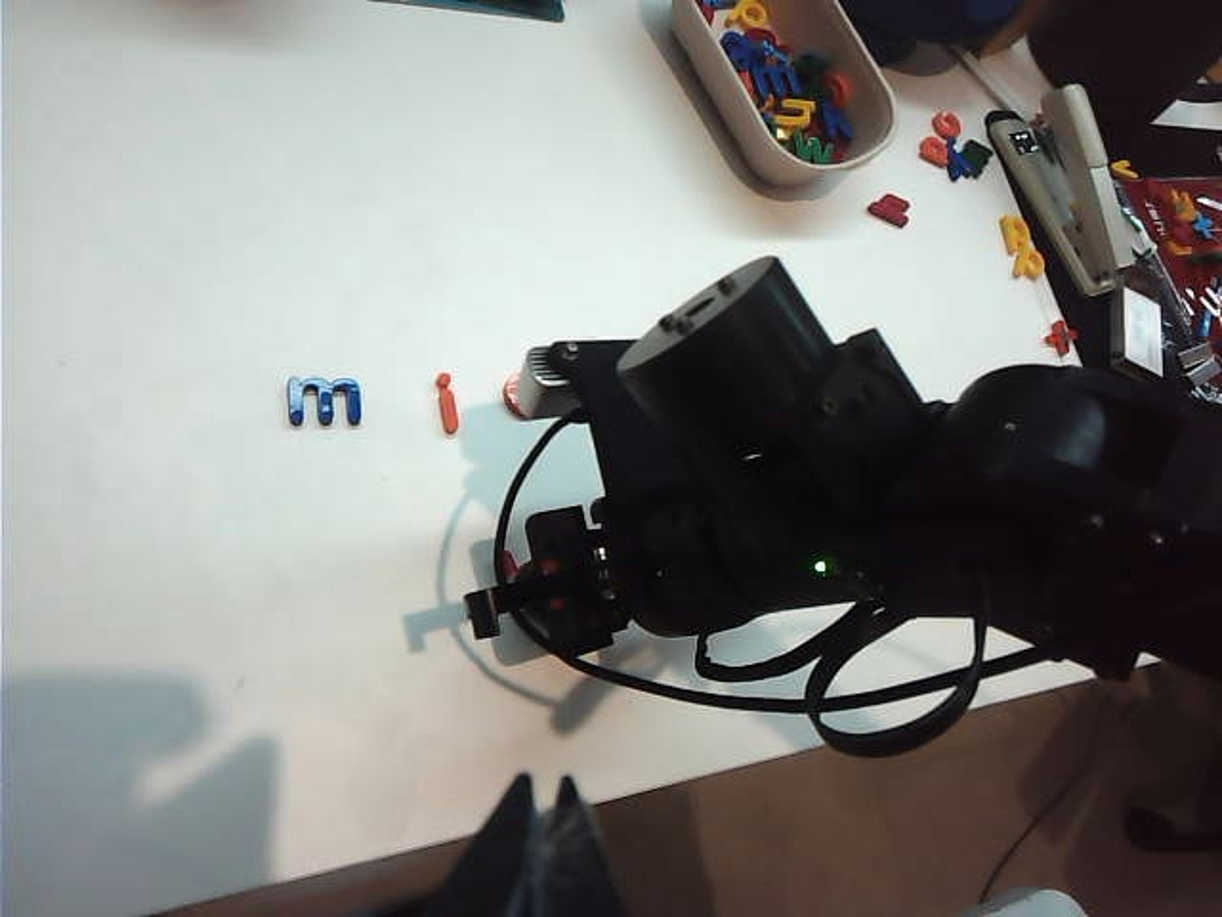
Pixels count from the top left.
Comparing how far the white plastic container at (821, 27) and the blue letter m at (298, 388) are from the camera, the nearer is the blue letter m.
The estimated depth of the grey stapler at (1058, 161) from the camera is twenty-seven inches.
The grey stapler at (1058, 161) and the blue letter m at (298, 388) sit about twenty-four inches from each other.
